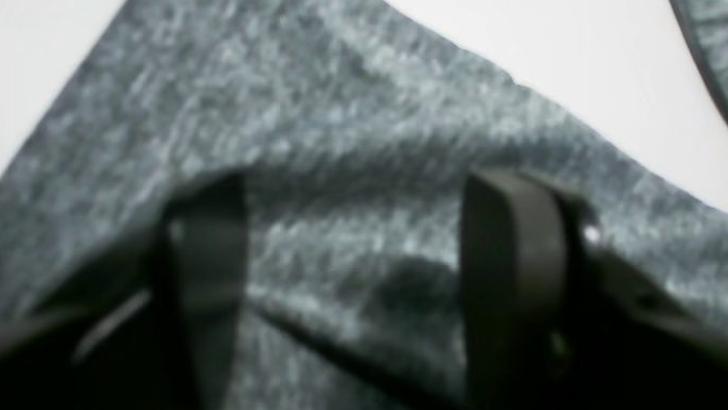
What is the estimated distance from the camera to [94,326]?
0.072 m

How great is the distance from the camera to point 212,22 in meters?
0.148

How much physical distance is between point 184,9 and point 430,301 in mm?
92

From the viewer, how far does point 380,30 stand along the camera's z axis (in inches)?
6.45

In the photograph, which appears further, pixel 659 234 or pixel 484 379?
pixel 659 234

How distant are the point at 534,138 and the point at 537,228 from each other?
0.275 ft

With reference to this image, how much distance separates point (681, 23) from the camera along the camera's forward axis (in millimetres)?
210

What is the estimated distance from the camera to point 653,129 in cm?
18.4

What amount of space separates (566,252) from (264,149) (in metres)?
0.077

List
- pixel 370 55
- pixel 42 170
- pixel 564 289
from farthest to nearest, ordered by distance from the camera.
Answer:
pixel 370 55 → pixel 42 170 → pixel 564 289

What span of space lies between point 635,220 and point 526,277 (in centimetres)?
10.5

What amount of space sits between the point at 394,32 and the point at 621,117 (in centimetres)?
7.5

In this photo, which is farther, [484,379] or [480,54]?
[480,54]

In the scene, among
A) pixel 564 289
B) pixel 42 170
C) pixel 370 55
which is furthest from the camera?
pixel 370 55

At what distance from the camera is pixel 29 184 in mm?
116

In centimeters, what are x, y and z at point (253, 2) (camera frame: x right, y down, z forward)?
(-2.9, -5.2, 15.4)

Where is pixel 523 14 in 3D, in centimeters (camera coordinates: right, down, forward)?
(4.8, -5.7, 18.2)

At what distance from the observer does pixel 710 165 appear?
18.7cm

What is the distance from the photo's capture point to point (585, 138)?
17.3 cm

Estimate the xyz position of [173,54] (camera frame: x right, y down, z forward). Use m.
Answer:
(-0.045, -0.035, 0.141)

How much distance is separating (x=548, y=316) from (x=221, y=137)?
0.088 m

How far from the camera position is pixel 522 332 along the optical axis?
86 mm
